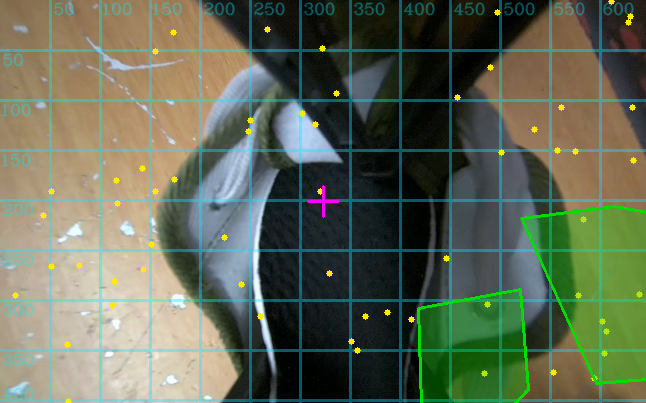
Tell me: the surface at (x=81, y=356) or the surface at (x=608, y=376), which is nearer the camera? the surface at (x=81, y=356)
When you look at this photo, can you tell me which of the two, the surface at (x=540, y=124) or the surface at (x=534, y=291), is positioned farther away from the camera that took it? the surface at (x=540, y=124)
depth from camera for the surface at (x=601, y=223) ~24.8 cm
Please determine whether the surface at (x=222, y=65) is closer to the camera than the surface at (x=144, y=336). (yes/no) no
